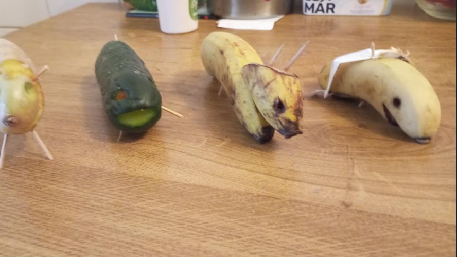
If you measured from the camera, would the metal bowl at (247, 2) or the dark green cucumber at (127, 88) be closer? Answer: dark green cucumber
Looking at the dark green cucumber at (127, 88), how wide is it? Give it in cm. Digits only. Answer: 5.1
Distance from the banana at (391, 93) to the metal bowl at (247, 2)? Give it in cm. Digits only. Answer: 37.2
